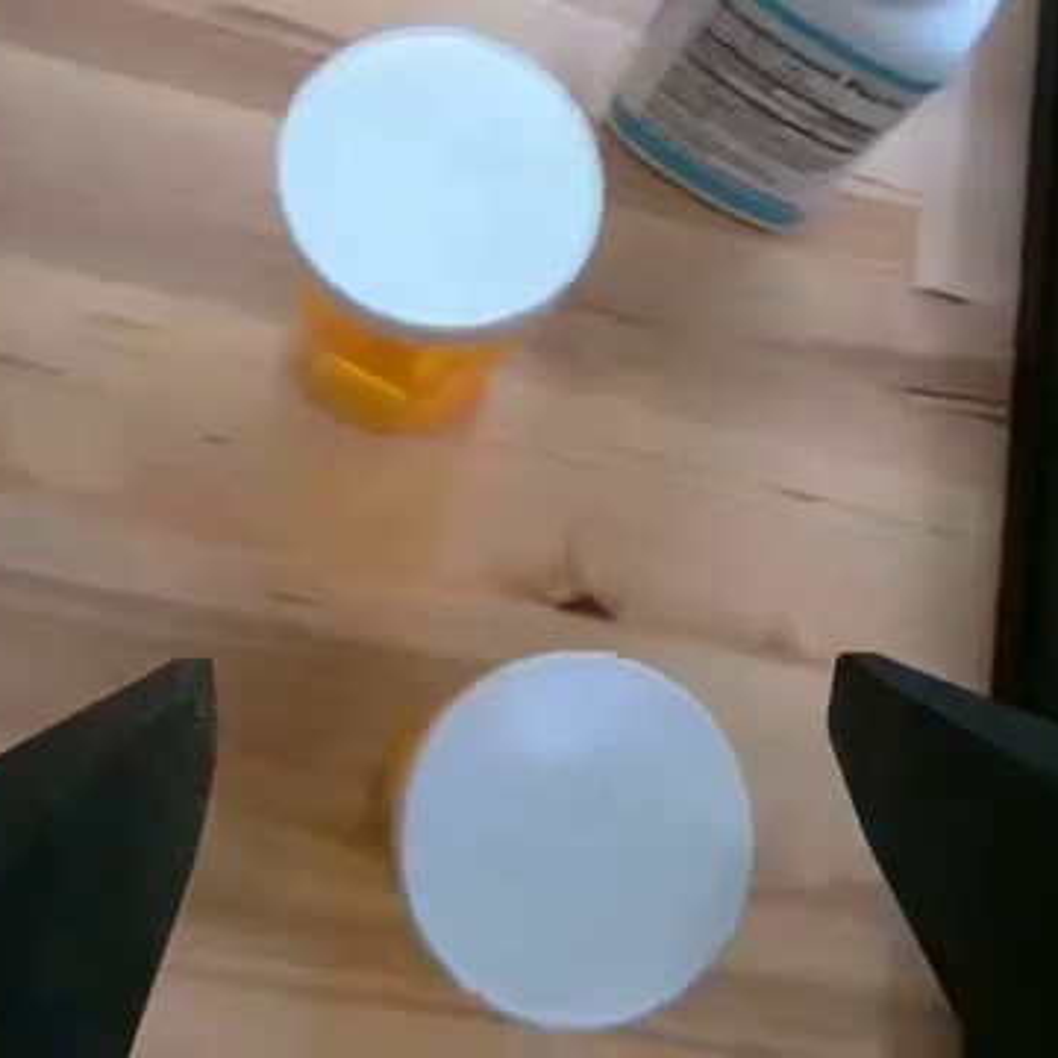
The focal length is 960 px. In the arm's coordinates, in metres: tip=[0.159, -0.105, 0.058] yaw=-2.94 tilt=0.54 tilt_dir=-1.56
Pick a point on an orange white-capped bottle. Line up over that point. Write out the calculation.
Orange white-capped bottle: at (571, 836)
Going straight down, the gripper lands at: (523, 691)
Offset right in the image ≈ 0.006 m
Offset up in the image ≈ -0.017 m
Image right, in the arm's axes = (cos(yaw), sin(yaw)) = (cos(-2.94), sin(-2.94)) = (-0.980, -0.200)
Image up, in the arm's axes = (-sin(yaw), cos(yaw)) = (0.200, -0.980)
Move = offset right × image right + offset up × image up = 0.006 × (-0.980, -0.200) + (-0.017) × (0.200, -0.980) = (-0.009, 0.015) m
Goal = tip + move = (0.159, -0.105) + (-0.009, 0.015) = (0.150, -0.090) m
Length of the move = √((-0.009)² + 0.015²) = 0.017 m
Lined up before the move (within 0.02 m)? 0.017 < 0.02, so yes
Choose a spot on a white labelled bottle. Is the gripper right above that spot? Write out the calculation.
White labelled bottle: at (792, 89)
Going straight down, the gripper lands at: (523, 691)
Offset right in the image ≈ 0.054 m
Offset up in the image ≈ 0.104 m
Image right, in the arm's axes = (cos(yaw), sin(yaw)) = (cos(-2.94), sin(-2.94)) = (-0.980, -0.200)
Image up, in the arm's axes = (-sin(yaw), cos(yaw)) = (0.200, -0.980)
Move = offset right × image right + offset up × image up = 0.054 × (-0.980, -0.200) + 0.104 × (0.200, -0.980) = (-0.032, -0.113) m
Goal = tip + move = (0.159, -0.105) + (-0.032, -0.113) = (0.127, -0.218) m
Length of the move = √((-0.032)² + (-0.113)²) = 0.117 m
Lined up (within 0.02 m)? 0.117 ≥ 0.02, so no
